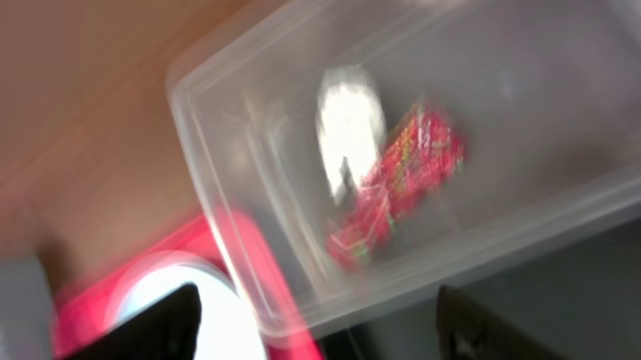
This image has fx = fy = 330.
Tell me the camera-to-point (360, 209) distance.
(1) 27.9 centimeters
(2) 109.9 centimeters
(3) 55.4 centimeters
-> 1
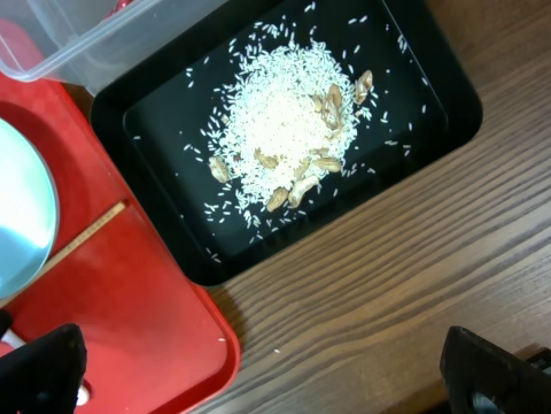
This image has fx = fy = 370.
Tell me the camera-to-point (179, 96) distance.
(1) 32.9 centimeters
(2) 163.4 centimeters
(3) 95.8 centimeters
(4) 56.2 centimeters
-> 1
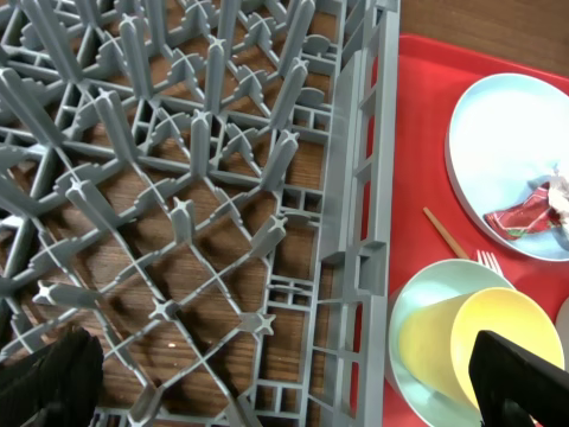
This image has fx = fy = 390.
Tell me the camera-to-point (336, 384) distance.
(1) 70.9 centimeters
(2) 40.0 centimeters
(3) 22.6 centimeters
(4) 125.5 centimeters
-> 3
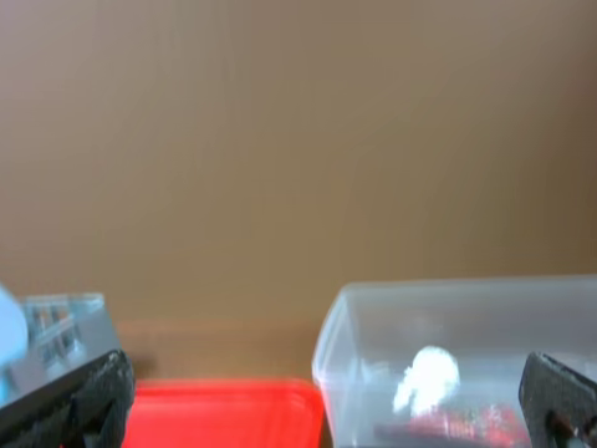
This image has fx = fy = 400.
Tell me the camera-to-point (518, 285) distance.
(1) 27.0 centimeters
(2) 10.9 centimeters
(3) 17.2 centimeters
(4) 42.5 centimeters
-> 4
